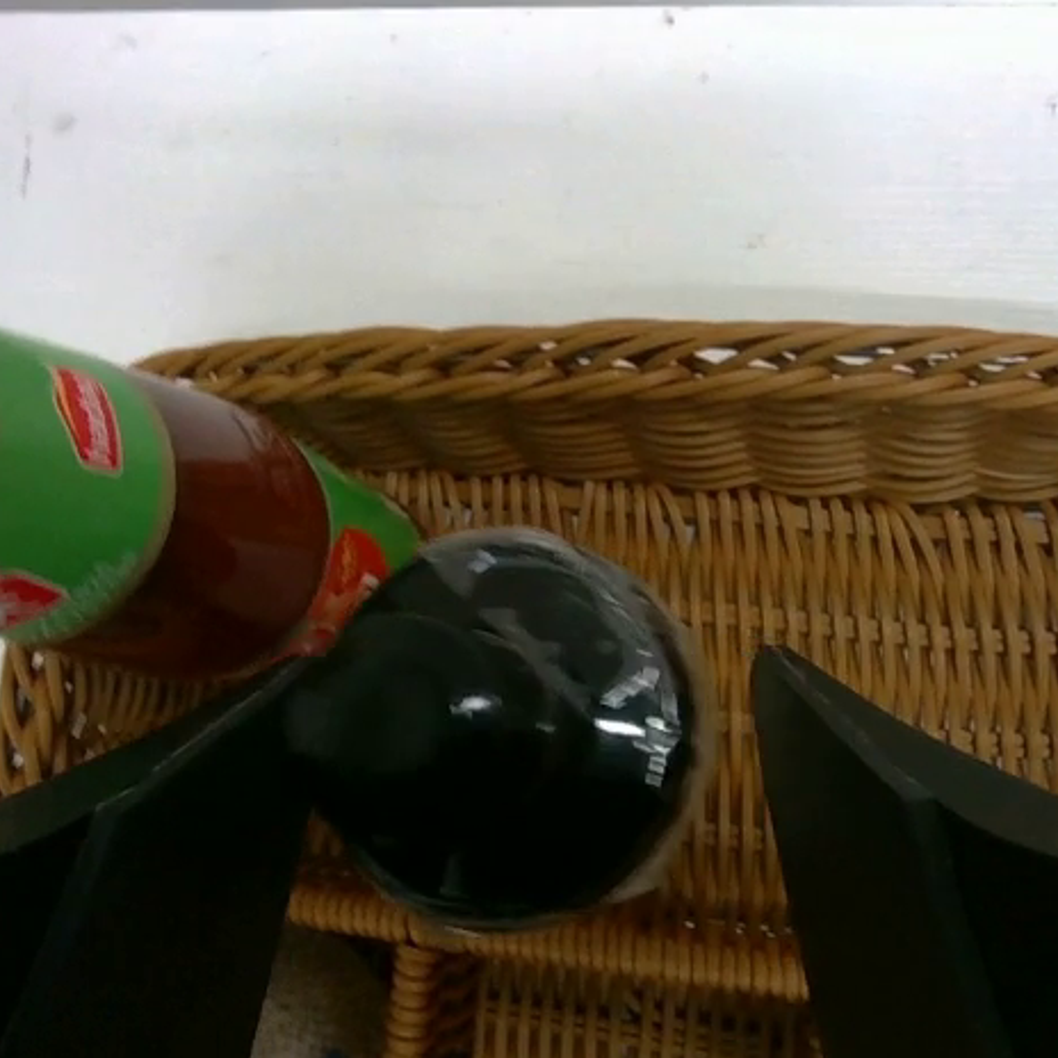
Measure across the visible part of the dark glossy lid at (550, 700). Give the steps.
Real size ≈ 5.5 cm
Opposite edges: (372, 879), (653, 598)
Apparent size = sqrt((653 - 372)^2 + (879 - 598)^2) = 397 px
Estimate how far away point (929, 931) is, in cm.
7.8
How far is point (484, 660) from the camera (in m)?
0.097
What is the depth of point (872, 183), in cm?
26.0
